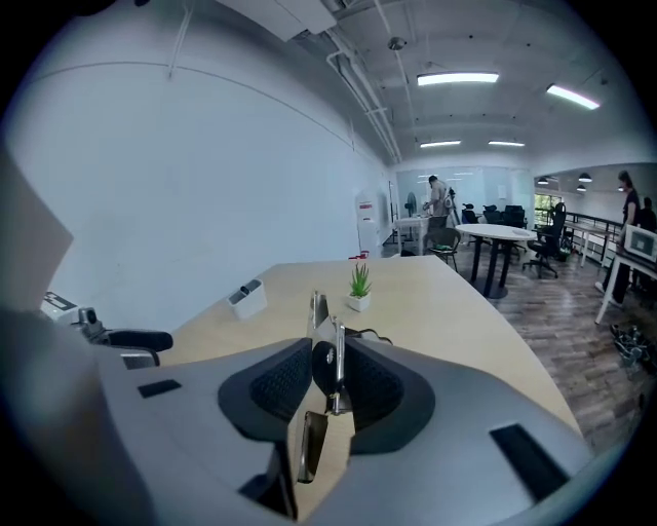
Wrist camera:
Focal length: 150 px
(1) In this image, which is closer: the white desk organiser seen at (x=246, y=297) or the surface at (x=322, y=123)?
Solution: white desk organiser seen at (x=246, y=297)
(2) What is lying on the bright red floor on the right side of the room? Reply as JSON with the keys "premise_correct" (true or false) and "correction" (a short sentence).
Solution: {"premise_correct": false, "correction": "The floor is not bright red; it is greyish-brown with a wood-plank look."}
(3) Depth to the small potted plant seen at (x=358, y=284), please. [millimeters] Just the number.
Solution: 418
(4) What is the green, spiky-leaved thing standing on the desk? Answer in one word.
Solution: Plant
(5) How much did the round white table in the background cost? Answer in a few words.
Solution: Can't tell from the photo.
